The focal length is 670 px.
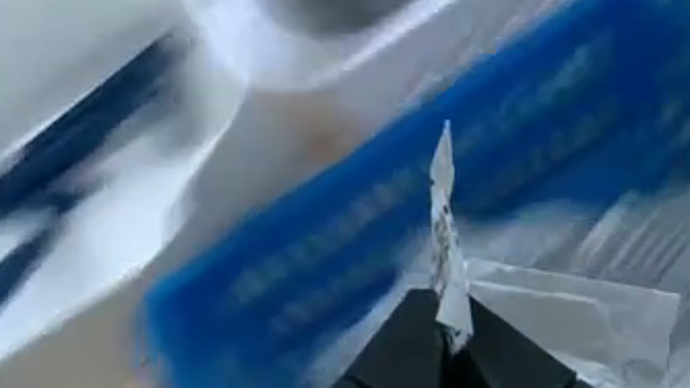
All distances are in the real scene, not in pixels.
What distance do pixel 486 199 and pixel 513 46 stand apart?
0.171ft

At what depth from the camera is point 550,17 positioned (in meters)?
0.157

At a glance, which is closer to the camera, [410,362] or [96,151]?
[410,362]

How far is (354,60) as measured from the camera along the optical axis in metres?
0.140

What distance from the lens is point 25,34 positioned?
0.261m

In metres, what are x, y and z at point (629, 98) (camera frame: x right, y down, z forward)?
(0.079, -0.027, 0.182)

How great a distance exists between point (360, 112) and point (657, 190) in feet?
0.290

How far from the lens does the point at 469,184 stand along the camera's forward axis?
187 millimetres

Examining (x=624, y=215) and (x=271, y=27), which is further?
(x=271, y=27)

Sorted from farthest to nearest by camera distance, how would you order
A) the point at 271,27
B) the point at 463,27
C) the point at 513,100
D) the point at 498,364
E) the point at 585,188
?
the point at 271,27 > the point at 585,188 > the point at 513,100 > the point at 463,27 > the point at 498,364

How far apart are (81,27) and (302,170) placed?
0.486 feet

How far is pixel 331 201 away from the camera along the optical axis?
0.554ft

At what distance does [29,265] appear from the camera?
0.237m

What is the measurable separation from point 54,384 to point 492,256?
0.141m

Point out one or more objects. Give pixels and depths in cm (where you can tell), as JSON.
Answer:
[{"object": "blue tray", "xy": [331, 283], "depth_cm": 19.6}, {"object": "clear flat packet", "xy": [438, 242]}]

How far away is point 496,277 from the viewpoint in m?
0.177

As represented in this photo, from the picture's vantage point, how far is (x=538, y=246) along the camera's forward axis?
0.586ft

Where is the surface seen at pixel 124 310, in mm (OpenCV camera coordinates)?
(-62, 33, 190)
